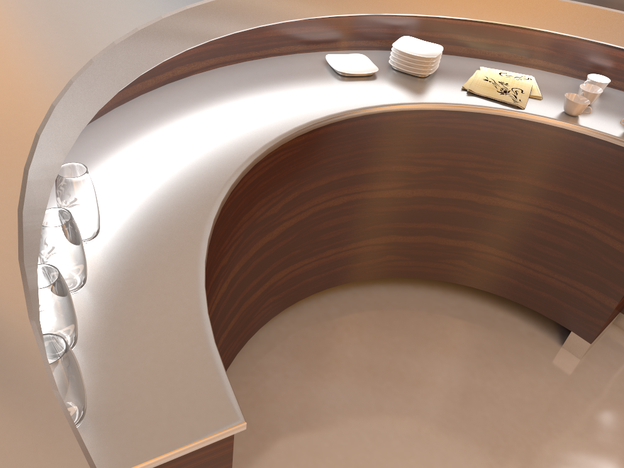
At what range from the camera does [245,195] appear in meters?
1.37

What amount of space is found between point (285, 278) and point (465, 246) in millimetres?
688

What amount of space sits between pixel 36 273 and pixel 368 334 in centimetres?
148

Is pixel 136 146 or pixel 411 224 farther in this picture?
pixel 411 224

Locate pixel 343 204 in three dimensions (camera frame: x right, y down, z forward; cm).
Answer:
(10, -10, 180)

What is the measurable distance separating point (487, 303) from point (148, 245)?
1.57 meters

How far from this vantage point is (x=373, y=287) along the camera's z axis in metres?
2.21

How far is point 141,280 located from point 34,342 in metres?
0.46

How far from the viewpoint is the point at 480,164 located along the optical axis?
1.83m

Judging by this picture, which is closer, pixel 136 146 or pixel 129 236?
pixel 129 236

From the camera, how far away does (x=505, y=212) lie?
192 cm

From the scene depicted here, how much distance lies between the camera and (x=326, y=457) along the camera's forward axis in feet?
5.34

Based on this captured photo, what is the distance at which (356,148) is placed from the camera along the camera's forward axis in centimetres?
168

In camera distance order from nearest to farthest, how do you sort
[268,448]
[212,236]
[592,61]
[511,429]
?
[212,236] → [268,448] → [511,429] → [592,61]

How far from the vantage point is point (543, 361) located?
202 centimetres

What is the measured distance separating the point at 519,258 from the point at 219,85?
1207 millimetres

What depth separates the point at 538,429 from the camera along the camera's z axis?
179 centimetres

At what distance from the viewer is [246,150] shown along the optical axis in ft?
4.36

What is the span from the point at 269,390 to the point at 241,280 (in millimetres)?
435

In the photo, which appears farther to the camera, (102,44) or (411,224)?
(411,224)

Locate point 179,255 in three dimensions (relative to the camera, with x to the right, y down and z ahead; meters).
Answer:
(-0.24, 0.04, 1.02)

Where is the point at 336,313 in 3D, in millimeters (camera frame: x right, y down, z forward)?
(90, 296, 2075)

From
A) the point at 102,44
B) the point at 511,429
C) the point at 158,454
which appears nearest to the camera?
the point at 158,454
